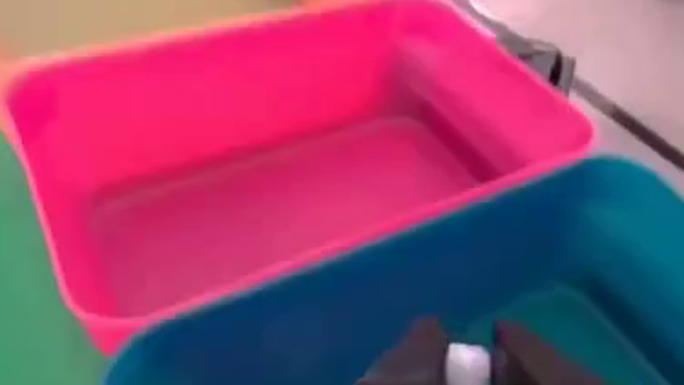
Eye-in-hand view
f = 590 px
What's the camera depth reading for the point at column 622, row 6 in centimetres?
227.2

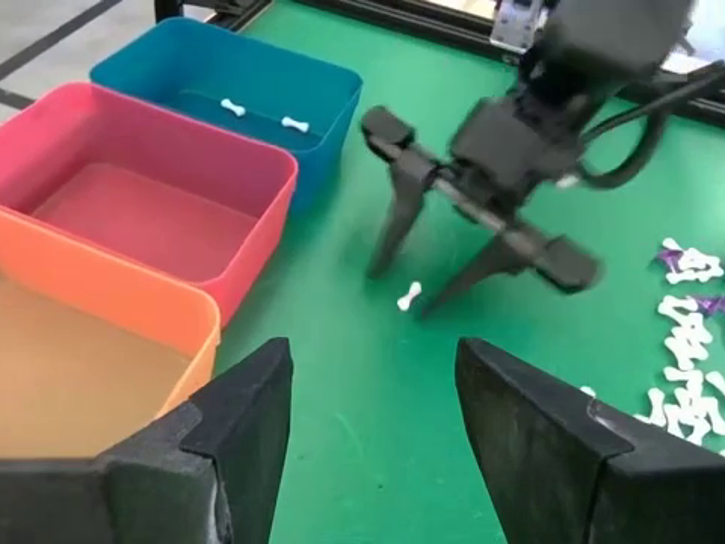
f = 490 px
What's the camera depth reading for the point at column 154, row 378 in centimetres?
27.9

